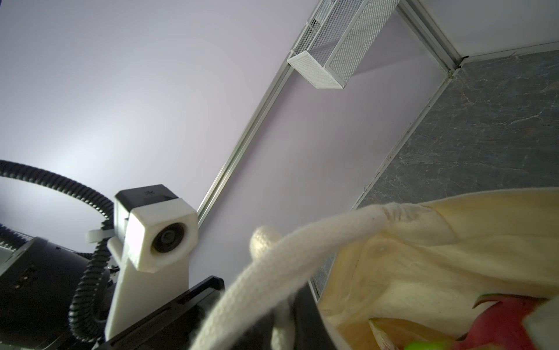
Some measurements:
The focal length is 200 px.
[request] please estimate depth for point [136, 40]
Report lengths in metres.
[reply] 0.442 metres
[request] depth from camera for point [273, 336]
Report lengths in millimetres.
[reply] 71 millimetres
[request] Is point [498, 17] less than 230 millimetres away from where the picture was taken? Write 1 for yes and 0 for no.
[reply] 0
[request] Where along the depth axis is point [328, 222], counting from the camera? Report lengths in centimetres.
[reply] 9.7 centimetres
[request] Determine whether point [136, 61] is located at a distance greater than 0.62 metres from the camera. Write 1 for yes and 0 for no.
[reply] 0
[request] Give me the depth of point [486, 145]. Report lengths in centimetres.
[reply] 38.5 centimetres
